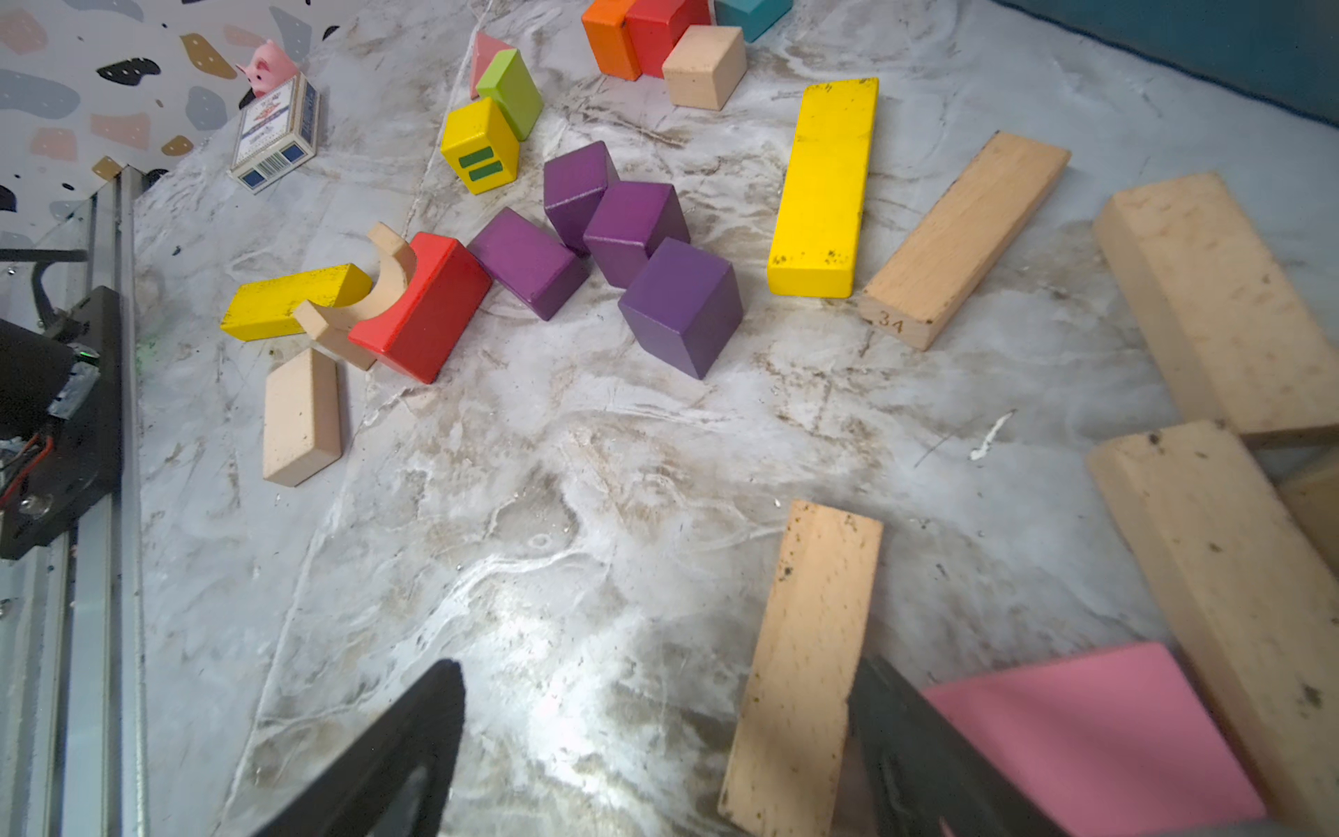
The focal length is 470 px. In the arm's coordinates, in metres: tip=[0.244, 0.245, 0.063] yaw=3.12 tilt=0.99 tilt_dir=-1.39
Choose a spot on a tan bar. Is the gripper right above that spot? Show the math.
Tan bar: pixel (804, 667)
Going straight down, the gripper lands at: (711, 684)
Offset right in the image ≈ 0.028 m
Offset up in the image ≈ 0.004 m
Image right, in the arm's axes = (cos(yaw), sin(yaw)) = (cos(3.12), sin(3.12)) = (-1.000, 0.022)
Image up, in the arm's axes = (-sin(yaw), cos(yaw)) = (-0.022, -1.000)
Move = offset right × image right + offset up × image up = 0.028 × (-1.000, 0.022) + 0.004 × (-0.022, -1.000) = (-0.028, -0.003) m
Goal = tip + move = (0.244, 0.245) + (-0.028, -0.003) = (0.216, 0.242) m
Length of the move = √((-0.028)² + (-0.003)²) = 0.028 m
Lined up (within 0.02 m)? 0.028 ≥ 0.02, so no
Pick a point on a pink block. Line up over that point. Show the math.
Pink block: pixel (1086, 731)
Going straight down, the gripper lands at: (711, 684)
Offset right in the image ≈ 0.083 m
Offset up in the image ≈ -0.008 m
Image right, in the arm's axes = (cos(yaw), sin(yaw)) = (cos(3.12), sin(3.12)) = (-1.000, 0.022)
Image up, in the arm's axes = (-sin(yaw), cos(yaw)) = (-0.022, -1.000)
Move = offset right × image right + offset up × image up = 0.083 × (-1.000, 0.022) + (-0.008) × (-0.022, -1.000) = (-0.083, 0.010) m
Goal = tip + move = (0.244, 0.245) + (-0.083, 0.010) = (0.161, 0.255) m
Length of the move = √((-0.083)² + 0.010²) = 0.084 m
Lined up to begin with (within 0.02 m)? 0.084 ≥ 0.02, so no
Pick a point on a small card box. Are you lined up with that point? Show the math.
Small card box: pixel (280, 134)
Going straight down, the gripper lands at: (711, 684)
Offset right in the image ≈ -0.296 m
Offset up in the image ≈ 0.327 m
Image right, in the arm's axes = (cos(yaw), sin(yaw)) = (cos(3.12), sin(3.12)) = (-1.000, 0.022)
Image up, in the arm's axes = (-sin(yaw), cos(yaw)) = (-0.022, -1.000)
Move = offset right × image right + offset up × image up = -0.296 × (-1.000, 0.022) + 0.327 × (-0.022, -1.000) = (0.289, -0.334) m
Goal = tip + move = (0.244, 0.245) + (0.289, -0.334) = (0.533, -0.089) m
Length of the move = √(0.289² + (-0.334)²) = 0.442 m
Lined up (within 0.02 m)? 0.442 ≥ 0.02, so no
